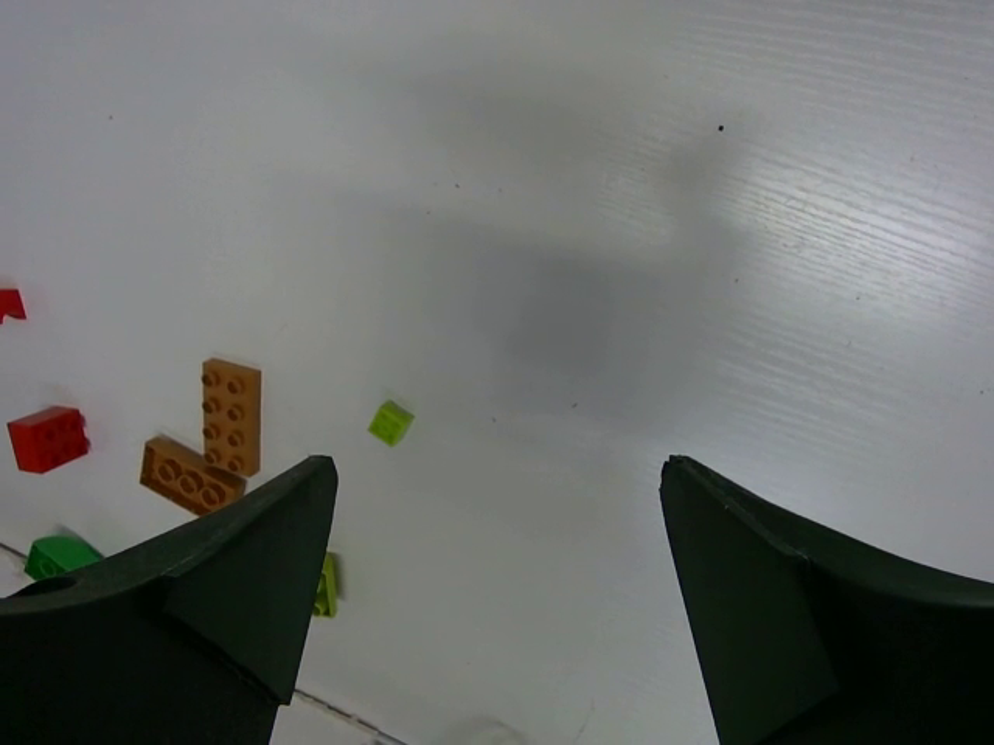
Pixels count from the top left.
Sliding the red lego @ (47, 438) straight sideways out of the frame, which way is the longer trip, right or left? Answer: right
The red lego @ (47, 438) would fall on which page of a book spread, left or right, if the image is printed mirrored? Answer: right
